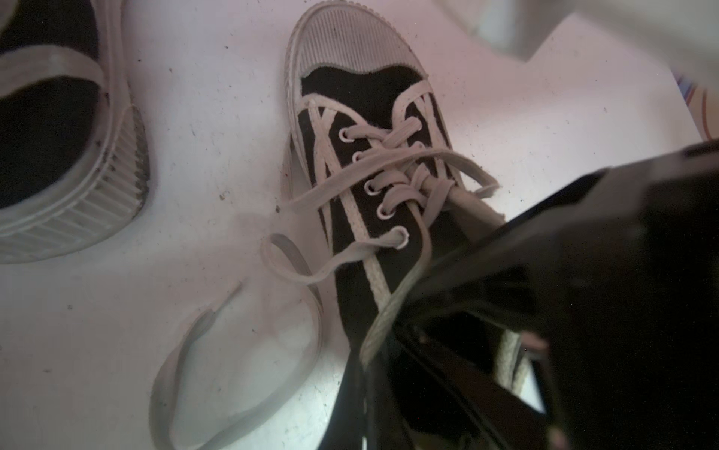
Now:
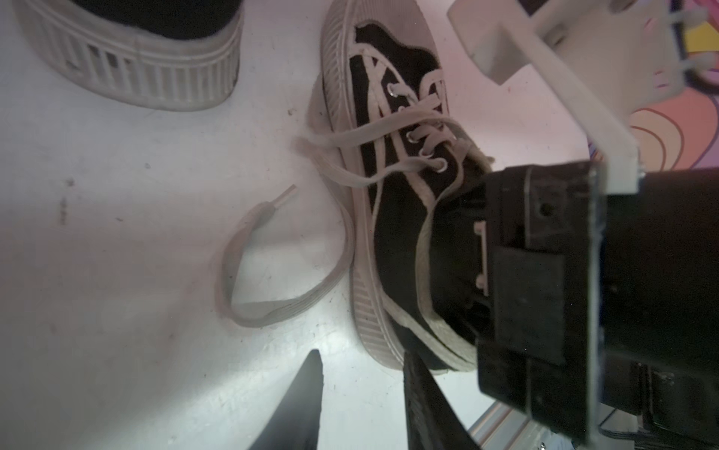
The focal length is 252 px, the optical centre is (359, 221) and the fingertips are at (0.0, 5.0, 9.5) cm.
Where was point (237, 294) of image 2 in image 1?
[180, 421]
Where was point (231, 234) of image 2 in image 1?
[168, 352]
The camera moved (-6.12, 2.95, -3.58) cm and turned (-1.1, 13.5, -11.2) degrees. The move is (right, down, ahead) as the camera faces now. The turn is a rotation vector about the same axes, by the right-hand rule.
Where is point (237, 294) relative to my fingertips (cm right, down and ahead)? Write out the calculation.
In image 1: (180, 421)
Lens distortion: small
Without the rotation = (180, 421) rotated by (1.1, -13.5, 11.2) degrees = (26, 410)
Parallax in x = 26 - 237 = -211 px
Pixels from centre = 26 - 359 = -333 px
Depth = (focal length * move right - pixels from centre * move ahead) / parallax = (252 * (-6.12) - (-333) * (-3.58)) / (-211) = (-1542.24 - 1192.14) / (-211) = -2734.38 / (-211) = 13.0 cm
Right of the camera: about -6.2 cm
Down from the camera: about 3.5 cm
Offset = (right, down, depth) - fingertips = (-6.2, 3.5, 13.0) - (0.0, 5.0, 9.5) = (-6.2, -1.5, 3.5) cm
Between the fingers? no
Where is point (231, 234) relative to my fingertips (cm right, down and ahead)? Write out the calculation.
In image 1: (168, 352)
Lens distortion: small
Without the rotation = (168, 352) rotated by (1.1, -13.5, 11.2) degrees = (24, 324)
Parallax in x = 24 - 231 = -207 px
Pixels from centre = 24 - 359 = -335 px
Depth = (focal length * move right - pixels from centre * move ahead) / parallax = (252 * (-6.12) - (-335) * (-3.58)) / (-207) = (-1542.24 - 1199.3) / (-207) = -2741.54 / (-207) = 13.2 cm
Right of the camera = (x - centre x) * depth / focal length = (231 - 359) * 13.2 / 252 = -6.7 cm
Down from the camera = (y - centre y) * depth / focal length = (234 - 221) * 13.2 / 252 = 0.7 cm
Offset = (right, down, depth) - fingertips = (-6.7, 0.7, 13.2) - (0.0, 5.0, 9.5) = (-6.7, -4.3, 3.7) cm
Between the fingers? no
